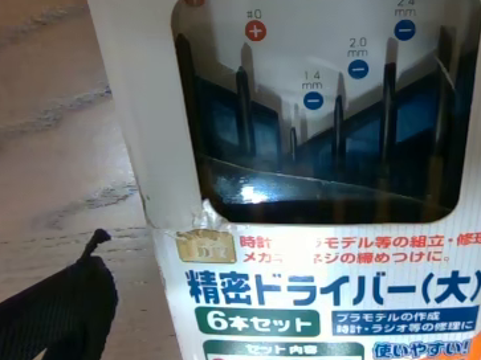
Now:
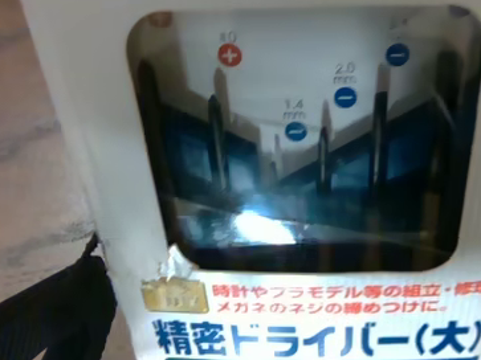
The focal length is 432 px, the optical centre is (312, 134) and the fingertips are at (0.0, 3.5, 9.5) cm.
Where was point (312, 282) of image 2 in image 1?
[328, 233]
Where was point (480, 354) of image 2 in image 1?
[480, 303]
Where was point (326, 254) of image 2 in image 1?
[341, 208]
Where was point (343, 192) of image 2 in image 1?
[357, 154]
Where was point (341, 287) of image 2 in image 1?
[354, 238]
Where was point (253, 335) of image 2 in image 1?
[276, 284]
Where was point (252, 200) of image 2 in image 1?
[275, 161]
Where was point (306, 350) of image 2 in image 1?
[323, 298]
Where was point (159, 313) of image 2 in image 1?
[192, 263]
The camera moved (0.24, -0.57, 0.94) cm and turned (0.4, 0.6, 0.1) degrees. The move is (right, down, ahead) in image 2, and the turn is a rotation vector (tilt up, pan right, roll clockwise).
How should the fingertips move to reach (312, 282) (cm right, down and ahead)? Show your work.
Match in image 1: (328, 233)
Lens distortion: small
With the camera's turn undone = (328, 233) rotated by (-0.4, -0.6, -0.1) degrees = (324, 236)
Shift in y = 236 − 282 = -46 px
Pixels from centre = 236 − 134 = 102 px
Depth = (focal length × move down − pixels from centre × move ahead) ÷ shift = (432 × (-0.57) − 102 × 0.94) ÷ (-46) = (-246.24 − 95.88) ÷ (-46) = -342.12 ÷ (-46) = 7.4 cm
Right of the camera = (x − centre x) × depth ÷ focal length = (312 − 312) × 7.4 ÷ 432 = 0.0 cm
Down from the camera = (y − centre y) × depth ÷ focal length = (282 − 134) × 7.4 ÷ 432 = 2.5 cm
From the fingertips = (right, down, depth) − fingertips = (0.0, 2.5, 7.4) − (0.0, 3.5, 9.5) = (0.0, -1.0, -2.1) cm
Is that point where the fingertips would close? maybe
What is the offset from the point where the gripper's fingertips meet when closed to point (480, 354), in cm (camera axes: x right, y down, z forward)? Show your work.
Match in image 1: (480, 303)
Lens distortion: small
With the camera's turn undone = (480, 303) rotated by (-0.4, -0.6, -0.1) degrees = (476, 306)
Shift in y = 306 − 354 = -48 px
Pixels from centre = 306 − 134 = 172 px
Depth = (focal length × move down − pixels from centre × move ahead) ÷ shift = (432 × (-0.57) − 172 × 0.94) ÷ (-48) = (-246.24 − 161.68) ÷ (-48) = -407.92 ÷ (-48) = 8.5 cm
Right of the camera = (x − centre x) × depth ÷ focal length = (480 − 312) × 8.5 ÷ 432 = 3.3 cm
Down from the camera = (y − centre y) × depth ÷ focal length = (354 − 134) × 8.5 ÷ 432 = 4.3 cm
From the fingertips = (right, down, depth) − fingertips = (3.3, 4.3, 8.5) − (0.0, 3.5, 9.5) = (3.3, 0.8, -1.0) cm
Is that point where the fingertips would close? maybe
